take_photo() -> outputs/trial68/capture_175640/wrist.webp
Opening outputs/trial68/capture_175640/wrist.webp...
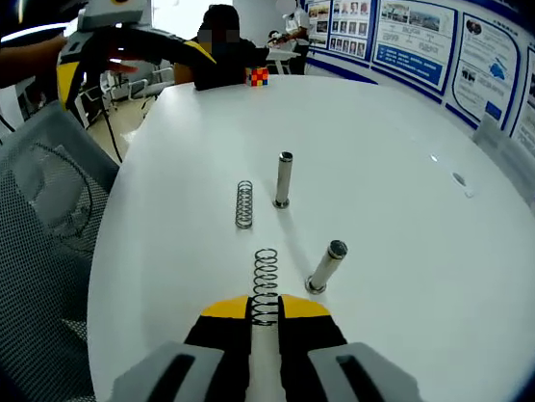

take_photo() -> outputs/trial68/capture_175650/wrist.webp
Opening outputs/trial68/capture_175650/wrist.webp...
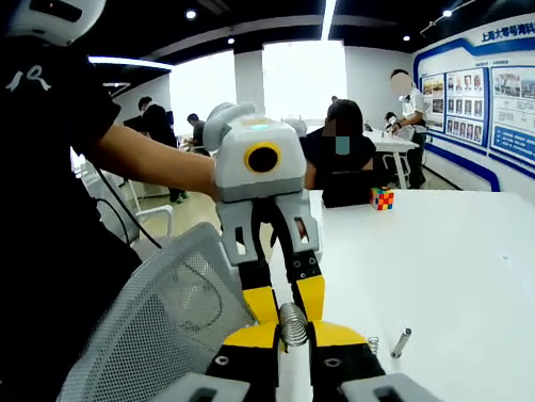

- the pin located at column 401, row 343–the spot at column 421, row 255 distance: 27.0 centimetres
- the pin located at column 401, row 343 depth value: 20.2 centimetres
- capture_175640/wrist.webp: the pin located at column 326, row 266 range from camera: 11.5 centimetres
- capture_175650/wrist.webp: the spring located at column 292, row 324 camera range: 11.1 centimetres
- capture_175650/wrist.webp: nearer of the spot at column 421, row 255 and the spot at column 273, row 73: the spot at column 421, row 255
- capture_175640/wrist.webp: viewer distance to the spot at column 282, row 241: 17.7 centimetres
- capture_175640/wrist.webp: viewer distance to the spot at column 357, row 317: 12.8 centimetres
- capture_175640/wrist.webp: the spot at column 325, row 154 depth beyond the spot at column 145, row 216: 9.1 centimetres
